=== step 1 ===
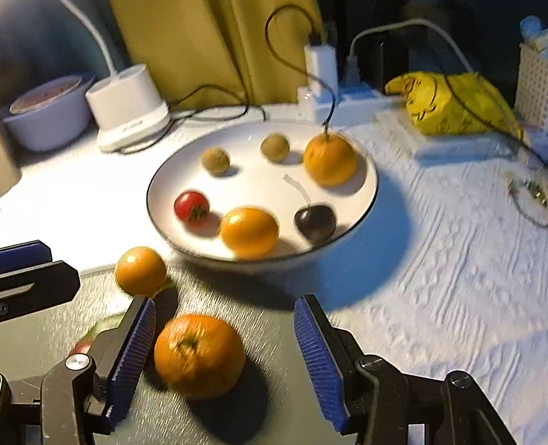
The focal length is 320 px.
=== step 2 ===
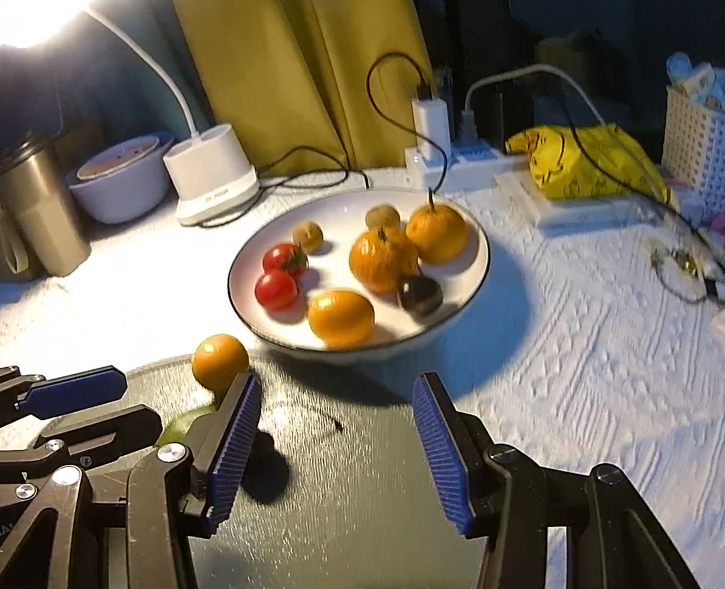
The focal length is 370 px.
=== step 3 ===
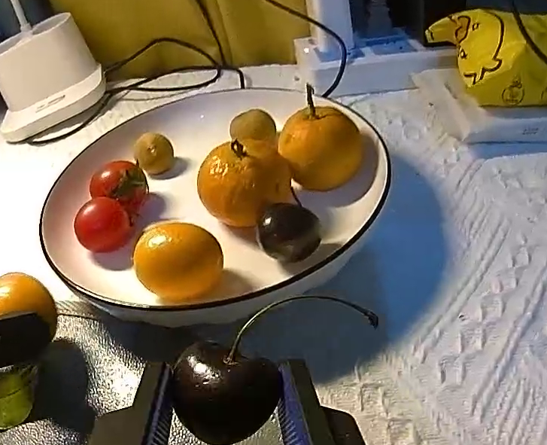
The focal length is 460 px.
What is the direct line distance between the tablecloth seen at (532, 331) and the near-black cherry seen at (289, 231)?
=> Roughly 0.110 m
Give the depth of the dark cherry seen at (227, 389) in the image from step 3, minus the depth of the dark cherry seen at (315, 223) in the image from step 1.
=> -0.093 m
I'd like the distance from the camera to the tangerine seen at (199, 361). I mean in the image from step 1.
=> Roughly 0.125 m
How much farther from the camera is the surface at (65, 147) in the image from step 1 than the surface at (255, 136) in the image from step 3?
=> 0.113 m
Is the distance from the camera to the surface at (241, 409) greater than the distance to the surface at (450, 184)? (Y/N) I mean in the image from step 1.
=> N
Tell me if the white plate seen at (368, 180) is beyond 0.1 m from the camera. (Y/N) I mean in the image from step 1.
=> Y
